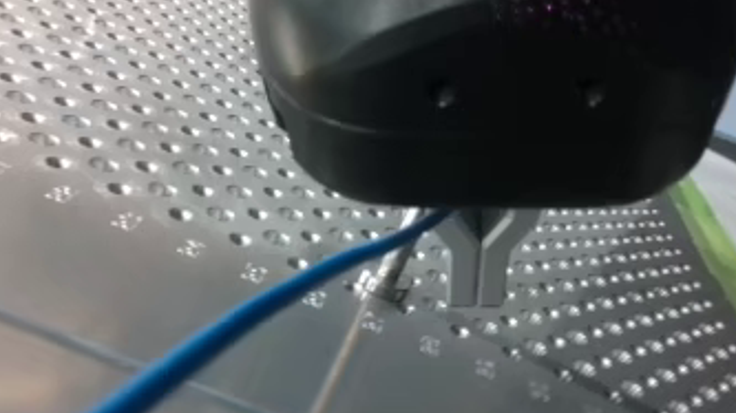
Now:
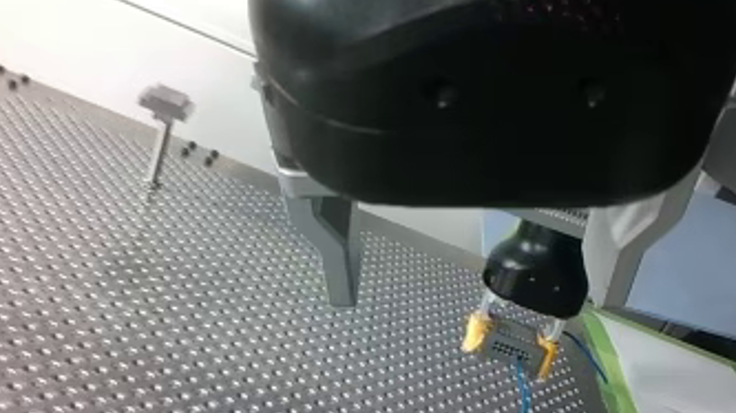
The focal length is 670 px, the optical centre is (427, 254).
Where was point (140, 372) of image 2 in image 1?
out of view
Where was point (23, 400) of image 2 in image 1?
out of view
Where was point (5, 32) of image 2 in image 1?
out of view
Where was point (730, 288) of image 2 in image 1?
out of view
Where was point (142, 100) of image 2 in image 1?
out of view
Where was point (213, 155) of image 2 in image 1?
out of view
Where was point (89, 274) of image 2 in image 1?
out of view
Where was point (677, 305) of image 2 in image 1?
out of view
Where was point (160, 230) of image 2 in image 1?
out of view
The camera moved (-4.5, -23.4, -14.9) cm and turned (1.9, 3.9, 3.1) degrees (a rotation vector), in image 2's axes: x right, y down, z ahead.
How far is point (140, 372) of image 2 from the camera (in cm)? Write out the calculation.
Match in image 1: out of view, so can't triangulate
Estimated depth ~ 50.2 cm
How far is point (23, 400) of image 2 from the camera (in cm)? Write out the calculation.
Match in image 1: out of view, so can't triangulate
Estimated depth ~ 43.8 cm
